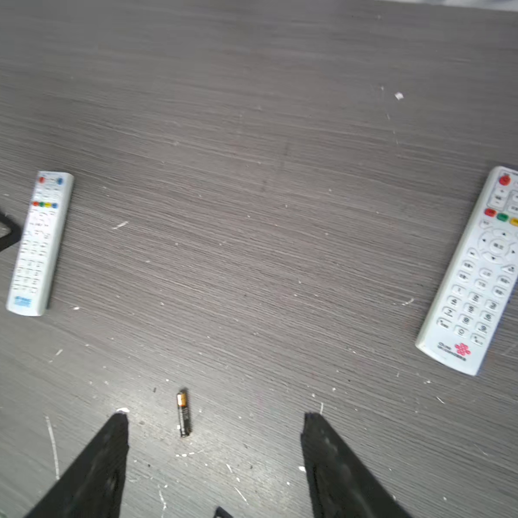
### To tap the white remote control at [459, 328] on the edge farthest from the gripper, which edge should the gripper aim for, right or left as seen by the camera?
right

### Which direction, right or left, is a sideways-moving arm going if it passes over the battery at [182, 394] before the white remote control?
right

